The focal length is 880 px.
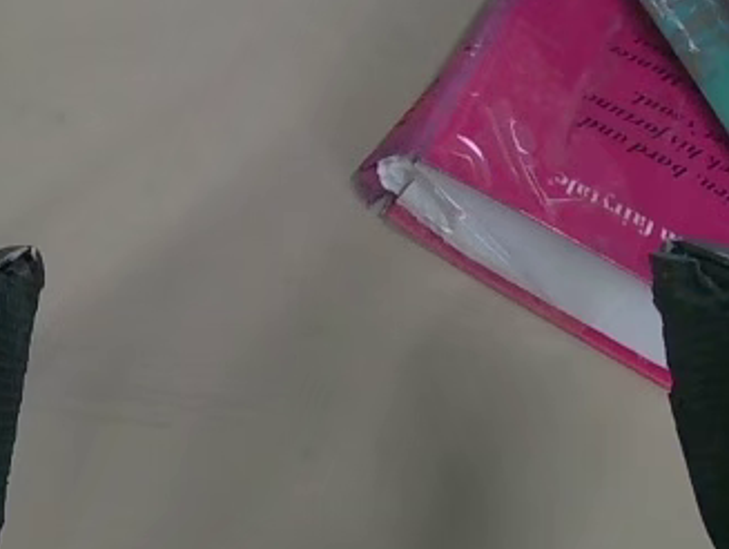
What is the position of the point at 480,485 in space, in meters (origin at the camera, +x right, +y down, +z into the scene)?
(0.018, 0.034, 0.149)

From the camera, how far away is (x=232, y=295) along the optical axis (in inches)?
6.22

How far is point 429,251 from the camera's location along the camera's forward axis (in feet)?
0.582

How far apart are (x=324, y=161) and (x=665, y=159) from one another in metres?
0.068

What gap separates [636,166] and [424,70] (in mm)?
54

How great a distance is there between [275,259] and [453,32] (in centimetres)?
8.5

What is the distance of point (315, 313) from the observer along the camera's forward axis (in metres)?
0.161

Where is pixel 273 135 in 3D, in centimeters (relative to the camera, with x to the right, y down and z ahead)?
(-1.9, -2.9, 18.1)

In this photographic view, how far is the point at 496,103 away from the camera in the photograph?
0.177 meters

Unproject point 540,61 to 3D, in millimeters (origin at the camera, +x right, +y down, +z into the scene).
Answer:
(37, -45, 188)

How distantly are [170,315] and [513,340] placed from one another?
64mm

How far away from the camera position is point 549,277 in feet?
0.571

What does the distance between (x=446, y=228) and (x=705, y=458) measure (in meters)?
0.091

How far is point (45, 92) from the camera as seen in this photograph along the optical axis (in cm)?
17.1

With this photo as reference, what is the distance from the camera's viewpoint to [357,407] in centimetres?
15.3

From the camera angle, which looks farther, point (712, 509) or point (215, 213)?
point (215, 213)

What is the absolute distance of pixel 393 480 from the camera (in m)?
0.146

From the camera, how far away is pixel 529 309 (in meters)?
0.177

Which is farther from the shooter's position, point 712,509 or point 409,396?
point 409,396

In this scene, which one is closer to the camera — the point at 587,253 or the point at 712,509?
the point at 712,509

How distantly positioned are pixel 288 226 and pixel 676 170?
0.257ft
